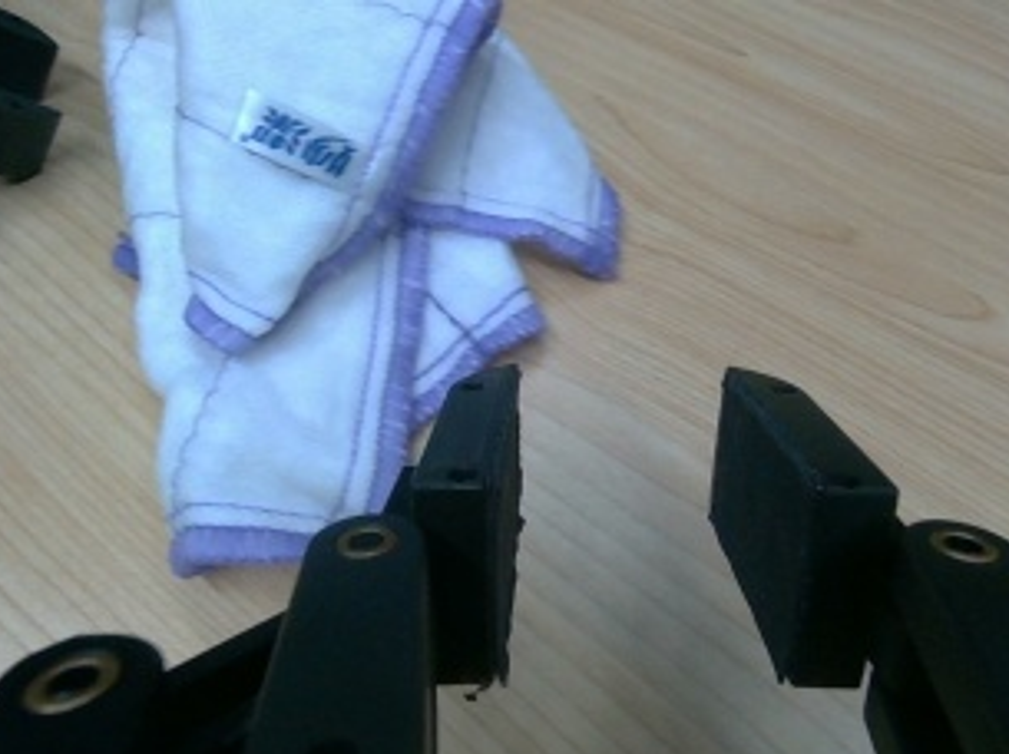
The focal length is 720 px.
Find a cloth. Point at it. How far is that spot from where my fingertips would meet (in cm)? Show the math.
Where the fingertips would meet: at (605, 438), depth ≈ 11.2 cm
Cloth: at (329, 249), depth ≈ 16.8 cm
Ahead = object depth - fingertip depth = 16.8 - 11.2 = 5.6 cm
Right of the fingertips ≈ -6.0 cm
Down from the fingertips ≈ -4.1 cm
Straight-line distance = √(ahead² + right² + down²) = √(5.6² + (-6.0)² + (-4.1)²) = 9.2 cm
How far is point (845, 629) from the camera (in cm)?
7.6
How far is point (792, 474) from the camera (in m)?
0.077
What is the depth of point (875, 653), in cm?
7.4
